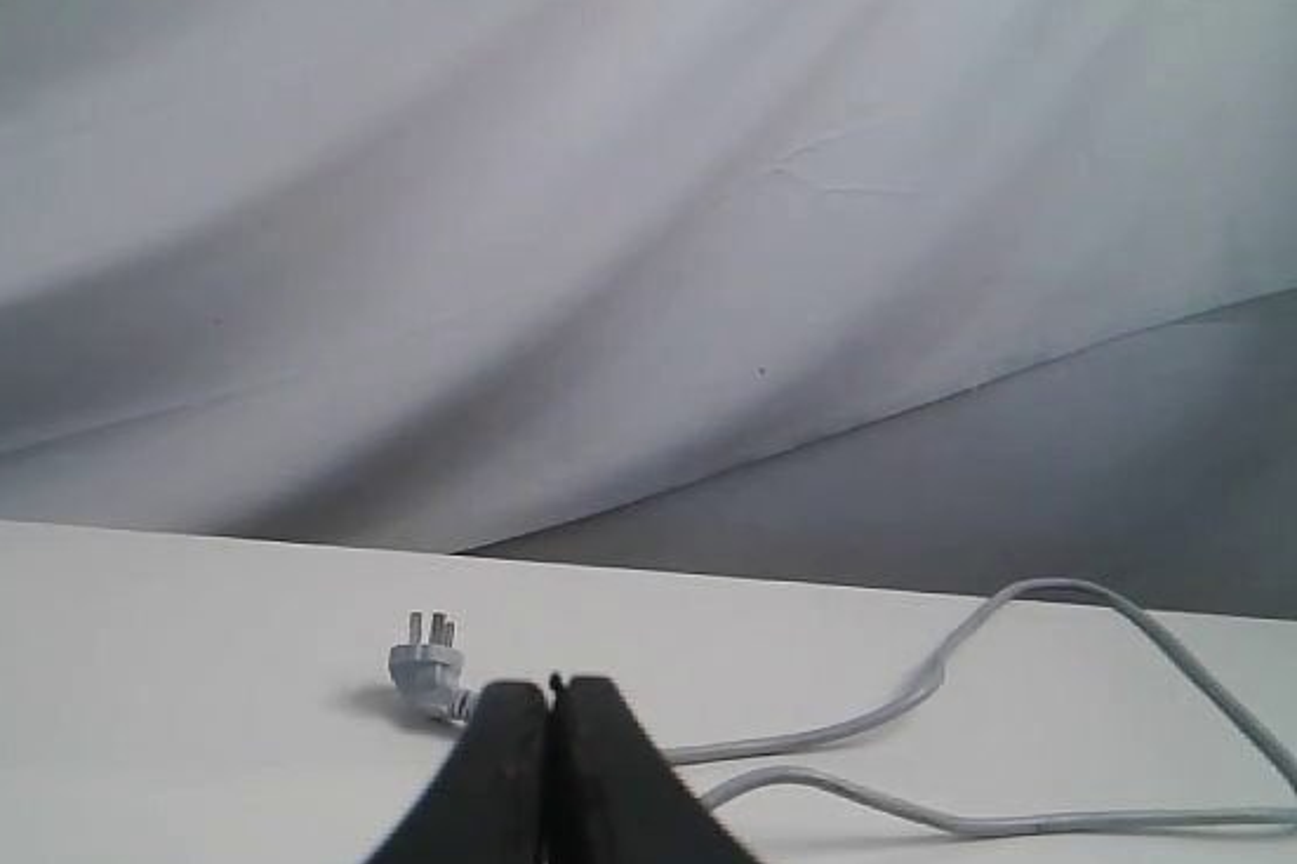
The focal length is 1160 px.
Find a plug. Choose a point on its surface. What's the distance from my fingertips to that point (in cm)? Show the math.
Where the fingertips would meet: at (555, 810), depth: about 12.0 cm
Plug: at (427, 669), depth: about 52.9 cm
Forward = object depth - fingertip depth = 52.9 - 12.0 = 40.9 cm
Right of the fingertips: about -5.3 cm
Down from the fingertips: about 4.5 cm
Total distance = sqrt(forward^2 + right^2 + down^2) = sqrt(40.9^2 + (-5.3)^2 + 4.5^2) = 41.5 cm
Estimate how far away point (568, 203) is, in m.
0.86
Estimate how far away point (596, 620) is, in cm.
64.9
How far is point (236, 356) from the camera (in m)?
0.88
